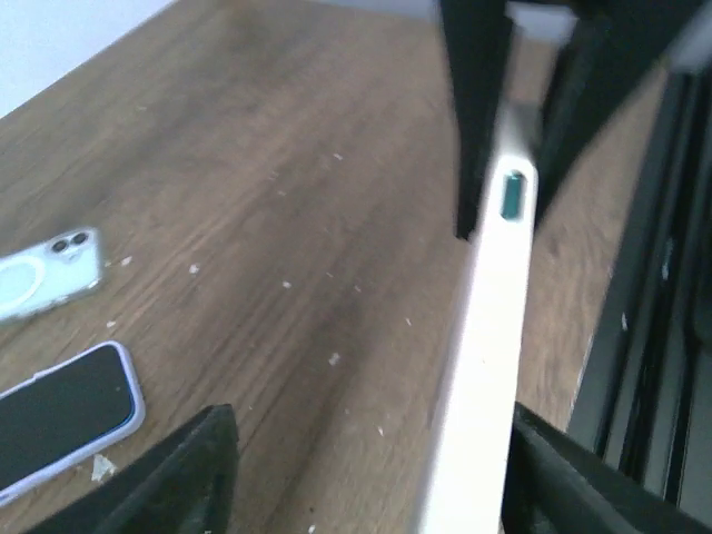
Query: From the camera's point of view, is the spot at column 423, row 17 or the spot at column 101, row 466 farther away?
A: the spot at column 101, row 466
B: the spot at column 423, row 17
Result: B
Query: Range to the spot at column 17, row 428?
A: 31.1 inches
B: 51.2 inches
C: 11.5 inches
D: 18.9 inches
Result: C
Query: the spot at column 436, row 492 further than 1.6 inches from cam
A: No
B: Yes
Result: B
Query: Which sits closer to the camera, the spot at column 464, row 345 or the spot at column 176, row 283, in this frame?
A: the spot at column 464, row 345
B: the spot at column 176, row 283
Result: A
